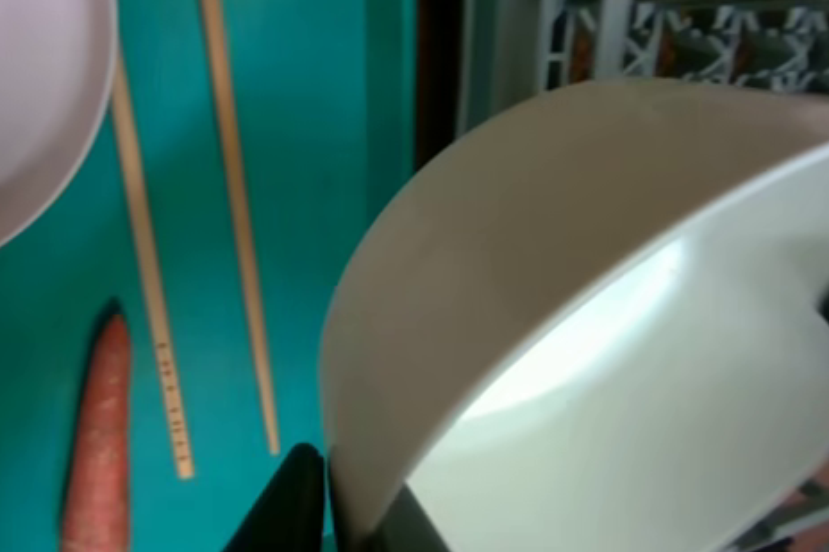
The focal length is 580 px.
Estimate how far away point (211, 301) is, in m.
0.252
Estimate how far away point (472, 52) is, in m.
0.217
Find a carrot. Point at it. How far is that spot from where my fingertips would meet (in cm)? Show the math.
Where the fingertips would meet: at (333, 471), depth ~ 9.5 cm
Carrot: at (97, 517), depth ~ 24.2 cm
Ahead = object depth - fingertip depth = 24.2 - 9.5 = 14.7 cm
Right of the fingertips ~ -10.0 cm
Down from the fingertips ~ 7.1 cm
Straight-line distance = sqrt(ahead**2 + right**2 + down**2) = sqrt(14.7**2 + (-10.0)**2 + 7.1**2) = 19.1 cm
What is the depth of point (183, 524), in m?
0.286
